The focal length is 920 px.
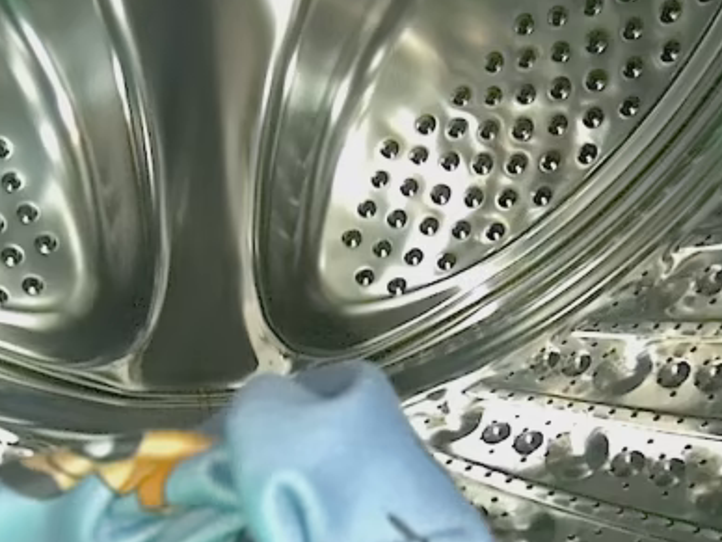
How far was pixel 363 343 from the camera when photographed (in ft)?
1.32

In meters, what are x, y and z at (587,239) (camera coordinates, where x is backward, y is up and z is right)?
(-0.404, 0.012, 0.097)

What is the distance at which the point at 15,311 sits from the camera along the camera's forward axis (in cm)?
36.8

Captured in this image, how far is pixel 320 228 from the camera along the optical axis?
38.1cm

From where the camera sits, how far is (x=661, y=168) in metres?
0.39

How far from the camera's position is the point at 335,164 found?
1.206 ft

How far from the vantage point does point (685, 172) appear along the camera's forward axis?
1.272 feet

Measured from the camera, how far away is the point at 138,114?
0.34 metres

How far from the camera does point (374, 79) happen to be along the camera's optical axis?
0.35 metres

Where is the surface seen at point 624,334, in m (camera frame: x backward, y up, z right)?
(-0.378, -0.027, 0.107)

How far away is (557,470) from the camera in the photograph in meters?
0.35

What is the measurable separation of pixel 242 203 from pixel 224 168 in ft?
0.06

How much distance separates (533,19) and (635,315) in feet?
0.41

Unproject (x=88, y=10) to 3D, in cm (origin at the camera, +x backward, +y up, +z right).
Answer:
(-31.8, 8.7, -9.3)
